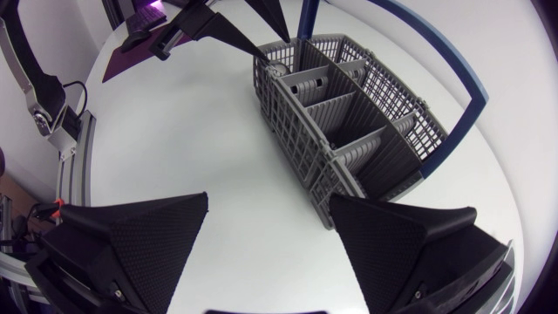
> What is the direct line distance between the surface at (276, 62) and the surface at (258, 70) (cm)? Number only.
2.8
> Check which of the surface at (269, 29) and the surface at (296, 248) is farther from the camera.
surface at (269, 29)
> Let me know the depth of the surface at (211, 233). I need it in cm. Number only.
22.0
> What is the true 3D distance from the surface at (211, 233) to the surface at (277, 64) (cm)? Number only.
21.6
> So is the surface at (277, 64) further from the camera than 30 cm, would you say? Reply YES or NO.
NO
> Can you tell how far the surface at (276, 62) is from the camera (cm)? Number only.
21.1
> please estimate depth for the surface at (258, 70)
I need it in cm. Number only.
22.8
